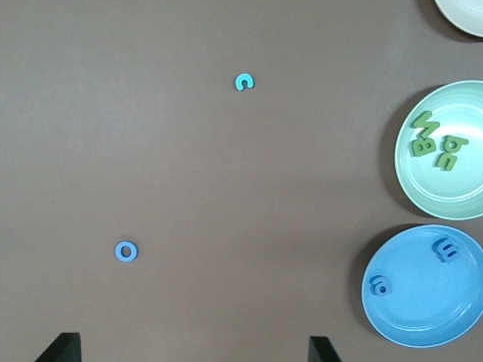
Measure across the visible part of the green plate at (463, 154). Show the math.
Actual span ≈ 19.6 cm
Edges: (464, 81), (464, 218)
Span in the image = 218 - 81 = 137 px
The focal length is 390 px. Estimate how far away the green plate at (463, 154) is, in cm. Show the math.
Depth = focal length × actual span / span in the image = 390 × 19.6 / 137 = 55.8 cm
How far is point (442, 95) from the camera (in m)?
0.542
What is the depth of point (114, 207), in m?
0.592
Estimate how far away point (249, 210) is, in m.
0.591
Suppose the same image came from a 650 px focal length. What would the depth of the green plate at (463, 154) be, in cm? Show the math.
Depth = focal length × actual span / span in the image = 650 × 19.6 / 137 = 93.0 cm
